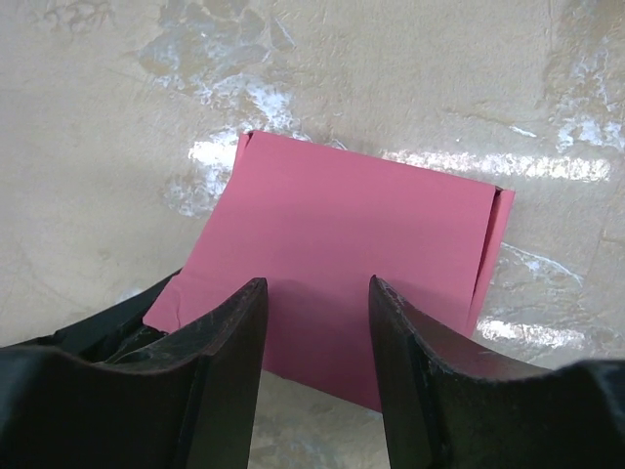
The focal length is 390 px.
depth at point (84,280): 25.2 cm
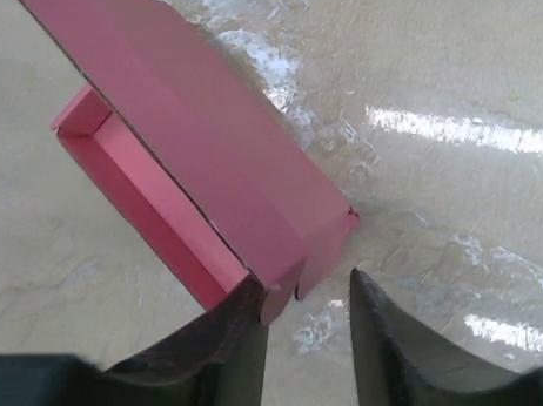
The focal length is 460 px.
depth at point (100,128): 25.0 cm
